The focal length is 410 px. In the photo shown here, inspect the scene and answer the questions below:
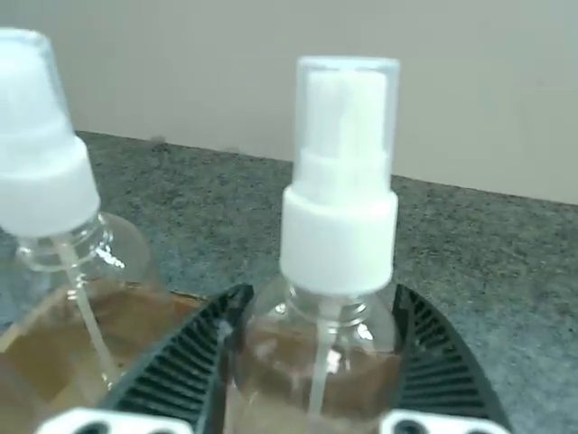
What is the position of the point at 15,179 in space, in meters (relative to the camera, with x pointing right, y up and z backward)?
(-0.062, 0.008, -0.089)

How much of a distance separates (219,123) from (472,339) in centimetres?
22.3

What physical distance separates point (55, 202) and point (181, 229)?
0.16 metres

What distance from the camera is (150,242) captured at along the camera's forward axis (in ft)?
0.81

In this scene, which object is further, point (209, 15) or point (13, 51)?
point (209, 15)

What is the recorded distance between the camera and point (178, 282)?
0.22 metres

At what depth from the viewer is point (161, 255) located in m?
0.24

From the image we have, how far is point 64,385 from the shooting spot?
176 millimetres

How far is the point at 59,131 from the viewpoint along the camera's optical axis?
9.1 centimetres

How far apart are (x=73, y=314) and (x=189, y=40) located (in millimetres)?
214

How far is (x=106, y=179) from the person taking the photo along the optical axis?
295 millimetres

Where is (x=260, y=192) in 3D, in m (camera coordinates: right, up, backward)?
(-0.027, 0.018, -0.282)

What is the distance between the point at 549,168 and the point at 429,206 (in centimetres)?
7.7

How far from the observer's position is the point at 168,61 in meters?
0.29

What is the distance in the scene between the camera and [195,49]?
276 millimetres

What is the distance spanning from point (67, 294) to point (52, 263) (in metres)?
0.01

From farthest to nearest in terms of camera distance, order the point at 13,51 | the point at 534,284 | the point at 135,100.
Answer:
1. the point at 135,100
2. the point at 534,284
3. the point at 13,51

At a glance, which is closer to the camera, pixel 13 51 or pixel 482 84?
pixel 13 51

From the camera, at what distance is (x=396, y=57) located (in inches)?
9.58

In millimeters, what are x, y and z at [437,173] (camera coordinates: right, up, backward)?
(96, 31, -283)

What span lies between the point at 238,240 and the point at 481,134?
0.17m

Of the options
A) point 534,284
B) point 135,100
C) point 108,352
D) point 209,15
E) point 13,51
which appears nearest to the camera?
point 13,51
